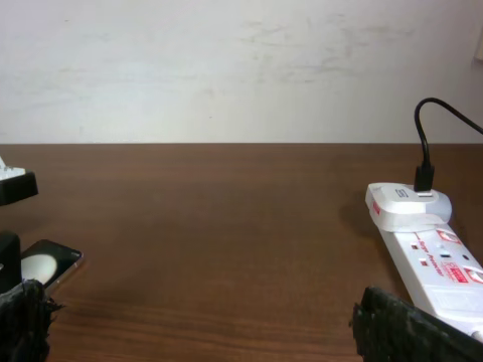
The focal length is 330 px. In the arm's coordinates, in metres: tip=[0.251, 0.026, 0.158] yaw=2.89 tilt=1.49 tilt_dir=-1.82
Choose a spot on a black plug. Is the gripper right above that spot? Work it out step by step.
Black plug: pixel (424, 177)
Spot straight below the gripper: below the image
Offset right in the image ≈ 0.217 m
Offset up in the image ≈ 0.226 m
Image right, in the arm's axes = (cos(yaw), sin(yaw)) = (cos(2.89), sin(2.89)) = (-0.969, 0.249)
Image up, in the arm's axes = (-sin(yaw), cos(yaw)) = (-0.249, -0.969)
Move = offset right · image right + offset up · image up = 0.217 · (-0.969, 0.249) + 0.226 · (-0.249, -0.969) = (-0.267, -0.165) m
Target = tip + move = (0.251, 0.026) + (-0.267, -0.165) = (-0.016, -0.139) m
Length of the move = √((-0.267)² + (-0.165)²) = 0.314 m
Lined up (within 0.02 m)? 0.314 ≥ 0.02, so no
